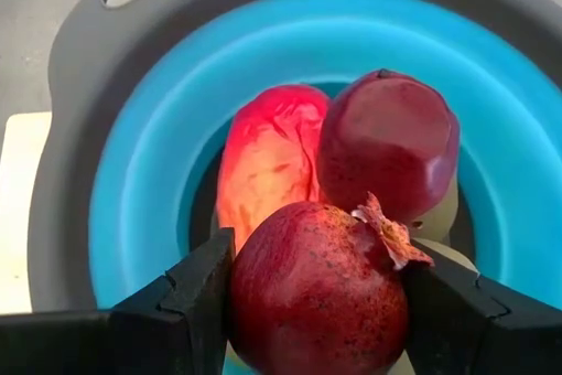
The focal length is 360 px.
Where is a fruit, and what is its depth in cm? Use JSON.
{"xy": [319, 314], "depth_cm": 7.3}
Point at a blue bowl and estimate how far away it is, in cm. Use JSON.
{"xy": [313, 36], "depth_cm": 15.6}
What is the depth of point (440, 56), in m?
0.152
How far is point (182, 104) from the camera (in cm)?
14.8
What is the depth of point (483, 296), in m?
0.065
